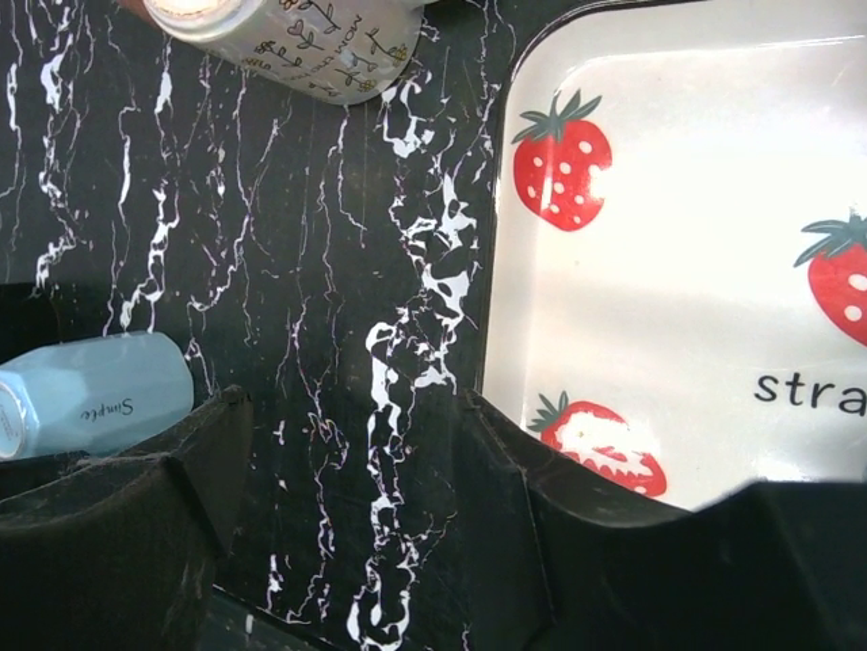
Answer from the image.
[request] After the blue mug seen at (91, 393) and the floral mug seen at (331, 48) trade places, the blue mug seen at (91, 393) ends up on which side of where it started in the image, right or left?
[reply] Right.
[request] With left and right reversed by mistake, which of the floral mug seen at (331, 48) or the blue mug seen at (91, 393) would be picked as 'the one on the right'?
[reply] The blue mug.
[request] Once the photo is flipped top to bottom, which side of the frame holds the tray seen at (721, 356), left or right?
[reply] Right.
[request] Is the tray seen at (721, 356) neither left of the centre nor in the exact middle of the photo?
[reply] Yes.
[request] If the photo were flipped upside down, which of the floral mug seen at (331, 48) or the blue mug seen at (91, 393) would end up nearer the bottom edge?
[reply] The floral mug.
